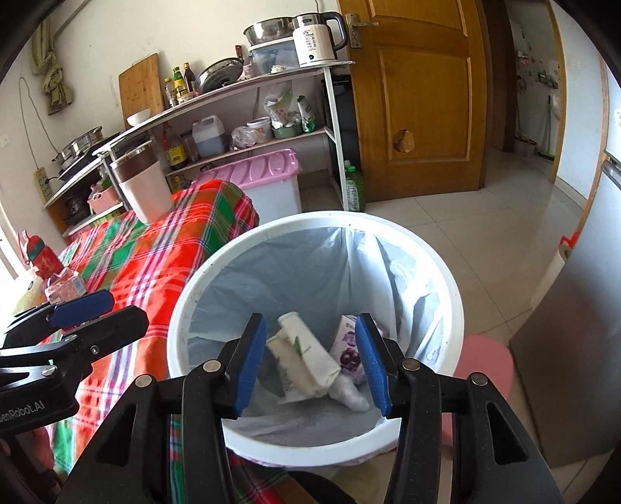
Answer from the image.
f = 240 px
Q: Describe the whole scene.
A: A black gripper with blue-tipped jaws is held over a round white bin with a few pieces of rubbish in it. Behind it are a table with a checked cloth and metal shelves crowded with kitchen items. A wooden door stands on the far side of a tiled floor.
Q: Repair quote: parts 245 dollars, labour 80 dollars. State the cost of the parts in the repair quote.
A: The parts cost 245 dollars.
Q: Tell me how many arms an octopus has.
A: An octopus has eight arms.
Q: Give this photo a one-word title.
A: Housework
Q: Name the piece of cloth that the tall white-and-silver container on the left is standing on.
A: A red and green plaid cloth.
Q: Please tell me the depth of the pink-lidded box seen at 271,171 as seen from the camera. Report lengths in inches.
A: 36.0 inches.
